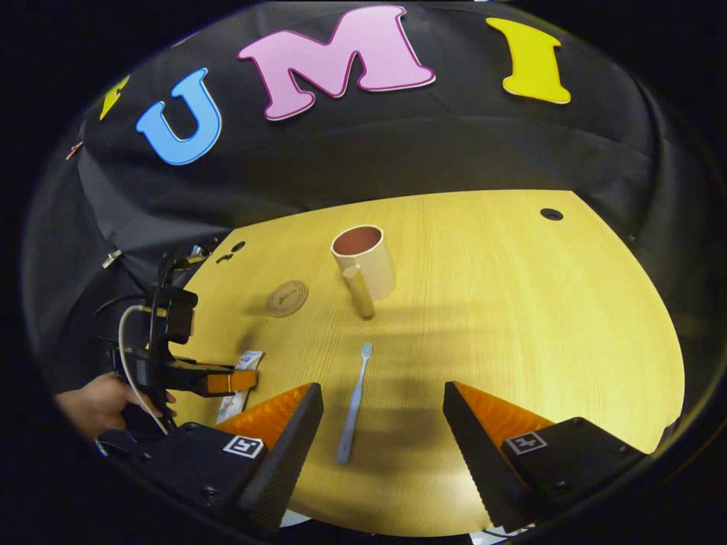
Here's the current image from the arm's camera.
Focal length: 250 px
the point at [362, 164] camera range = 52.9 centimeters.
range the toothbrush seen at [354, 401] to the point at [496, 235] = 39.5 centimeters.
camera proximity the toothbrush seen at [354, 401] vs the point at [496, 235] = The toothbrush seen at [354, 401].
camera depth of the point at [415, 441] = 19.6 centimeters.
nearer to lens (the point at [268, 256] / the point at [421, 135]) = The point at [421, 135].
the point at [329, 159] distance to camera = 52.3 centimeters.
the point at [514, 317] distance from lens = 27.3 centimeters.
